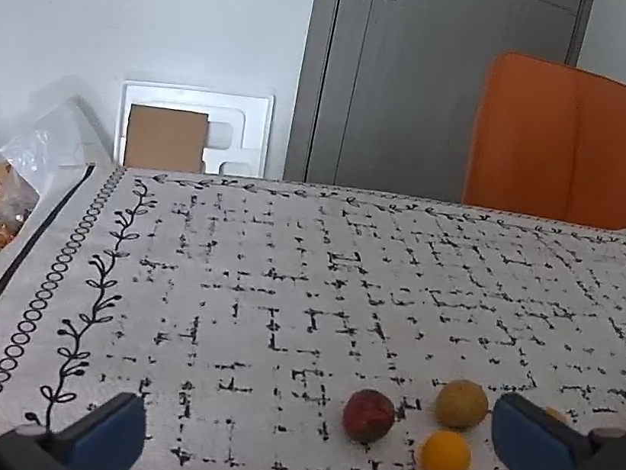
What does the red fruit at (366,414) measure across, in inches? 0.9 inches
